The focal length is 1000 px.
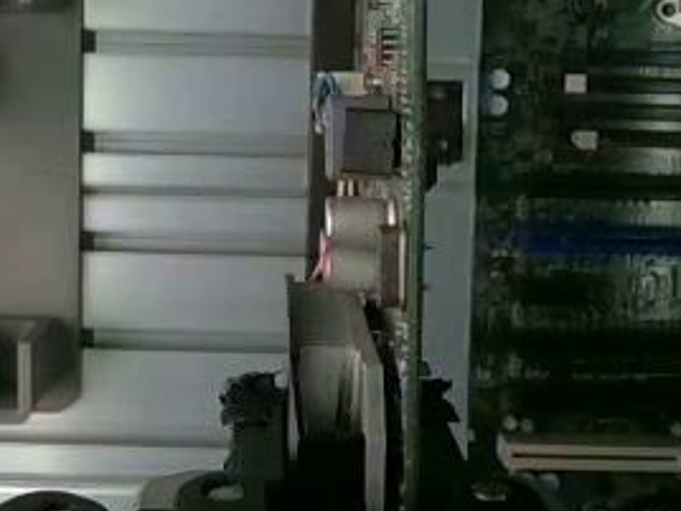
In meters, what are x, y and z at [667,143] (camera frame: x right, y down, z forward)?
(0.123, -0.043, 0.384)

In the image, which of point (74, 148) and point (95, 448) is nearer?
point (74, 148)

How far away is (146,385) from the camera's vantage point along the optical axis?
16.13 inches

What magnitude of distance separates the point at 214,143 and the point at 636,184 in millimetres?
163

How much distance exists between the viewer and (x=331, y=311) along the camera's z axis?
0.14 metres

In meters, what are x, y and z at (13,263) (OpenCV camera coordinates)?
(-0.129, 0.003, 0.392)

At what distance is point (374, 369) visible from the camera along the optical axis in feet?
0.43

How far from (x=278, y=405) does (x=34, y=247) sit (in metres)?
0.27

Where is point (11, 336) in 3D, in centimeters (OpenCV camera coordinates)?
(-12.7, 3.1, 38.7)

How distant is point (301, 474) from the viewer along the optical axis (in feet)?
0.42

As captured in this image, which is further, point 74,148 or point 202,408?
point 202,408

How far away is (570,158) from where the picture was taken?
383mm

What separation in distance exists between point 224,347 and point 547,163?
14.6 centimetres

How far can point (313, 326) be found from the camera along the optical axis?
0.14 m

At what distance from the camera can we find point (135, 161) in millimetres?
393

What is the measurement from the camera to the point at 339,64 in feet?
1.23

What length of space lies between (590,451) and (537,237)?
8.2 cm

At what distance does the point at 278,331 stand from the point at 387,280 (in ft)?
0.89

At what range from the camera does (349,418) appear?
0.13 meters

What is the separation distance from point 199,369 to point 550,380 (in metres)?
0.14
